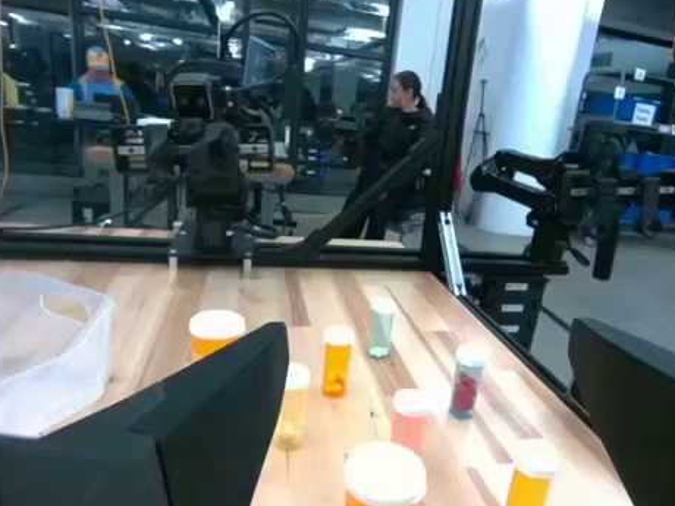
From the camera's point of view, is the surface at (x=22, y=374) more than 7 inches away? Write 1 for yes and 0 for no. 1
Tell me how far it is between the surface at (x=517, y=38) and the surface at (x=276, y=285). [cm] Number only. 417.0
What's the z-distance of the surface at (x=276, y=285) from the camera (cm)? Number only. 70.1
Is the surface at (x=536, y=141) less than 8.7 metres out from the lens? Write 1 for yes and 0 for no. 1
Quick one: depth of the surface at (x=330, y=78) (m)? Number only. 4.163
